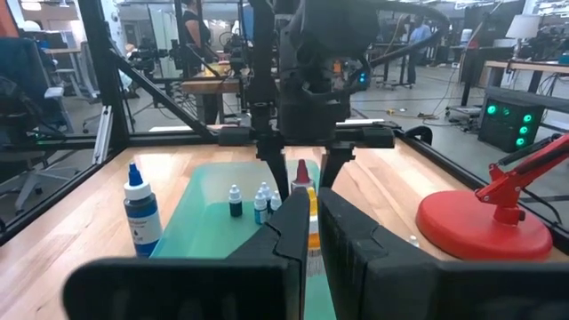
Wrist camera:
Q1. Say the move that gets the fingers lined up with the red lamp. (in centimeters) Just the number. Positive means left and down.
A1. (-23, +15)

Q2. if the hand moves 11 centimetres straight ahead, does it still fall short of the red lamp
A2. yes

